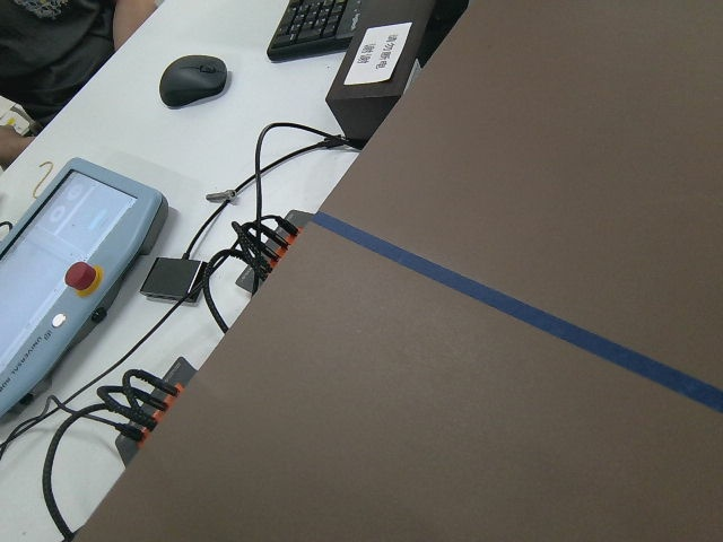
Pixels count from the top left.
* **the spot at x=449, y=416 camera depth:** 0.275 metres
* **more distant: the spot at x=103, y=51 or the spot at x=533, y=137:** The spot at x=103, y=51
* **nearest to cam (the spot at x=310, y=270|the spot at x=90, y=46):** The spot at x=310, y=270
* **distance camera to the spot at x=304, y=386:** 0.316 metres
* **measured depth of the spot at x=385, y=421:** 0.286 metres
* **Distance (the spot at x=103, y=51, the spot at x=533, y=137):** 1.094 metres
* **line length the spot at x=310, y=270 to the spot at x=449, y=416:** 0.140 metres
